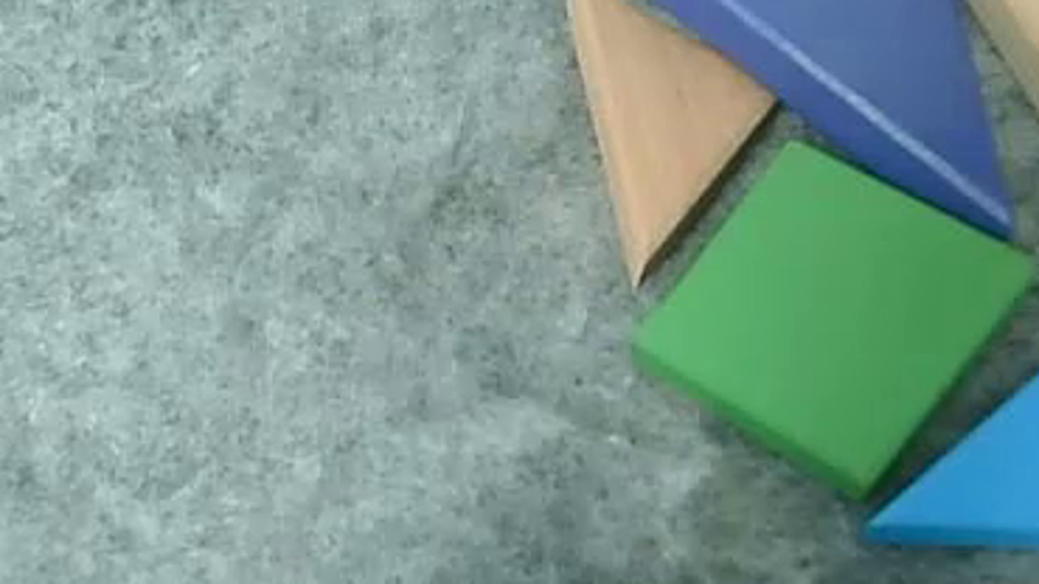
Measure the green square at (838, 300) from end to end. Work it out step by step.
Real span ≈ 3.4 cm
Opposite edges: (741, 427), (916, 200)
Apparent span = √((916 - 741)² + (427 - 200)²) = 287 px
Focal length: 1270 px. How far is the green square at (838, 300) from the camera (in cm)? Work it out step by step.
Distance from the camera = focal length · real span / apparent span = 1270 · 3.4 / 287 = 15.0 cm
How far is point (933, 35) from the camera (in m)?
0.158
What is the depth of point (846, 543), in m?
0.147
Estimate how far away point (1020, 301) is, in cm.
14.7
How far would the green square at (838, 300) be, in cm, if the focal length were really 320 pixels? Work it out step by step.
Distance from the camera = focal length · real span / apparent span = 320 · 3.4 / 287 = 3.8 cm
